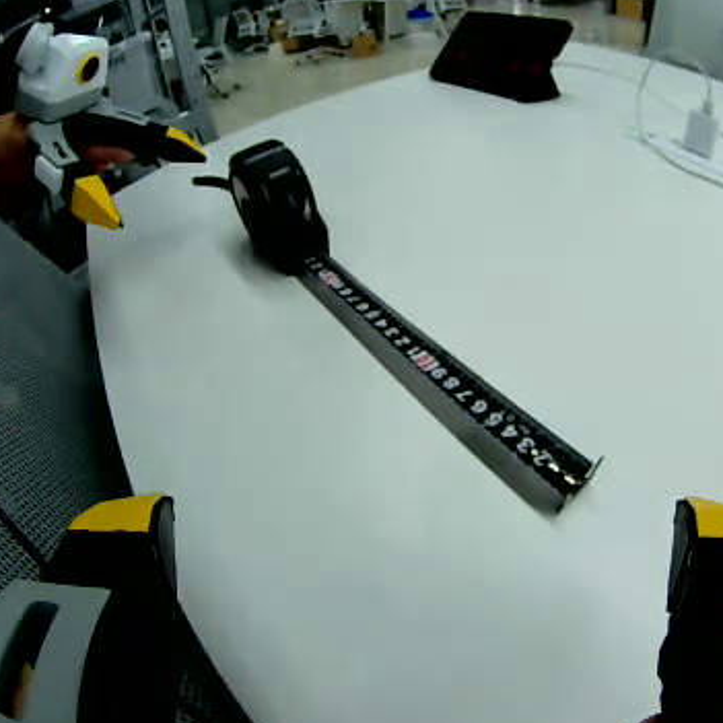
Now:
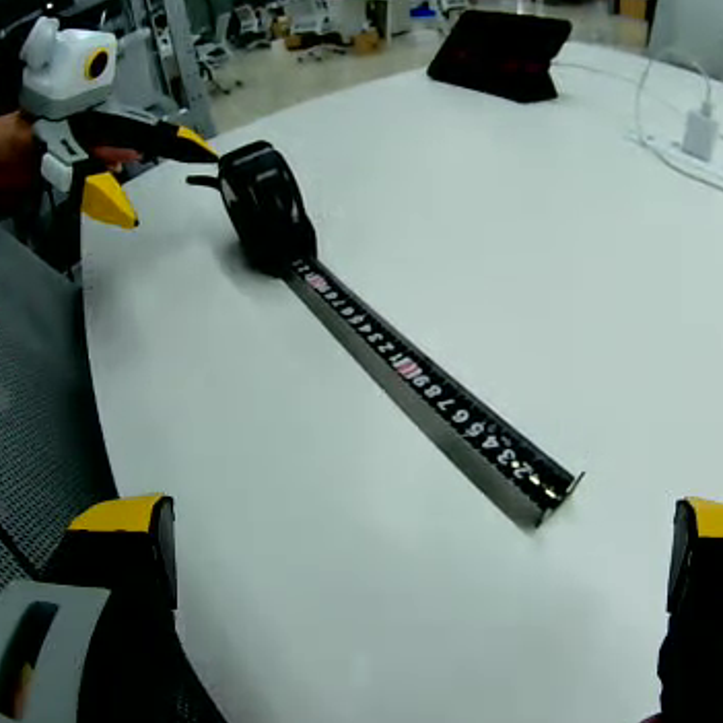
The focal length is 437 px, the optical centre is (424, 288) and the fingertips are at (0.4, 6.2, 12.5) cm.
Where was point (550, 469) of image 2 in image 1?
[568, 456]
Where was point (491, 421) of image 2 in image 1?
[509, 411]
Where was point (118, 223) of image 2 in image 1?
[104, 224]
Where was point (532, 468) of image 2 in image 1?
[551, 456]
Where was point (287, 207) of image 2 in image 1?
[300, 204]
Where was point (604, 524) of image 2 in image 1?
[619, 512]
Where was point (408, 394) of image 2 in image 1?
[427, 386]
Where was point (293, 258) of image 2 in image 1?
[306, 255]
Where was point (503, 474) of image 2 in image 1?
[523, 462]
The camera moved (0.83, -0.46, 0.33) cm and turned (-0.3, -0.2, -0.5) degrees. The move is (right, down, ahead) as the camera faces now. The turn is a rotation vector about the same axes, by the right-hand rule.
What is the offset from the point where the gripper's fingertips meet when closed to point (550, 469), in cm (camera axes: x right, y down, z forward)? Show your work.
In image 1: (568, 456)
Lens distortion: too large to triangulate
Estimated depth ~ 16.8 cm
Right of the camera ~ 5.3 cm
Down from the camera ~ 7.6 cm
From the fingertips = (right, down, depth) - fingertips = (5.3, 7.6, 16.8) - (0.4, 6.2, 12.5) = (4.9, 1.4, 4.3) cm
Between the fingers? no
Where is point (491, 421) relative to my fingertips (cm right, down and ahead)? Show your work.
In image 1: (509, 411)
Lens distortion: small
Corrected for the turn = (509, 411) rotated by (0.3, 0.2, 0.5) degrees = (509, 409)
Parallax in x = 509 - 491 = 18 px
Pixels from centre = 509 - 424 = 85 px
Depth = (focal length * move right - pixels from centre * move ahead) / parallax = (437 * 0.83 - 85 * 0.33) / 18 = (362.71 - 28.05) / 18 = 334.66 / 18 = 18.6 cm
Right of the camera ~ 3.0 cm
Down from the camera ~ 5.9 cm
From the fingertips = (right, down, depth) - fingertips = (3.0, 5.9, 18.6) - (0.4, 6.2, 12.5) = (2.6, -0.3, 6.1) cm
Between the fingers? no
